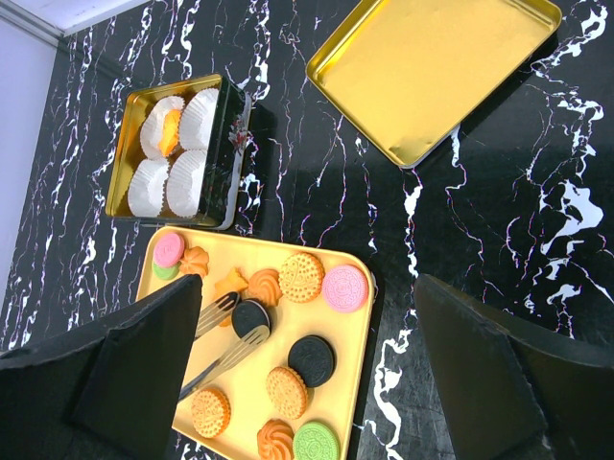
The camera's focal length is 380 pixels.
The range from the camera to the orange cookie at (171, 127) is 0.484 meters.
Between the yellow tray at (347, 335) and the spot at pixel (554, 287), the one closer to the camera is the spot at pixel (554, 287).
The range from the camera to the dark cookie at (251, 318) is 0.375 meters.
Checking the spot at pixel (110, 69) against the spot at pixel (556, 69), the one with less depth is the spot at pixel (556, 69).
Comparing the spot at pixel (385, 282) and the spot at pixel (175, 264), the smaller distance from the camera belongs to the spot at pixel (385, 282).
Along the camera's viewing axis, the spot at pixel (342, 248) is 0.364 meters out.
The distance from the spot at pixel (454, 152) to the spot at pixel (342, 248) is 0.132 meters.
